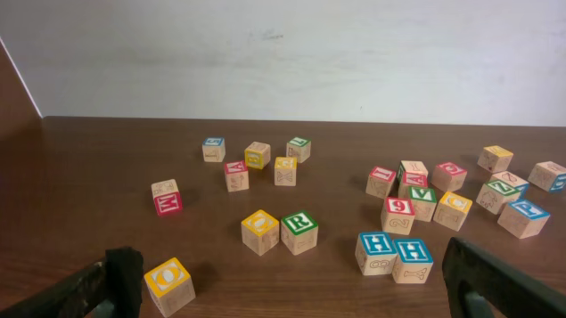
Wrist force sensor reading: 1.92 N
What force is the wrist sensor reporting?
1.92 N
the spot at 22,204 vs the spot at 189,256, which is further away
The spot at 22,204.
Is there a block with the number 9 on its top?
Yes, one of the blocks has a 9 on its top.
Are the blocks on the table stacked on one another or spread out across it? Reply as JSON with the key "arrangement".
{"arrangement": "spread out"}
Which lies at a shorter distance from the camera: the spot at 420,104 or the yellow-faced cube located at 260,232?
The yellow-faced cube located at 260,232.
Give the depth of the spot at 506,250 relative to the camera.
Around 12.6 in.
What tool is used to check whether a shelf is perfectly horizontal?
A spirit level
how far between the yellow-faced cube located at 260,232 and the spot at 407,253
Around 5.8 in.
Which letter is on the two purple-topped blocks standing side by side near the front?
The two blocks side by side near the front have blue tops, not purple, and both show the letter H.
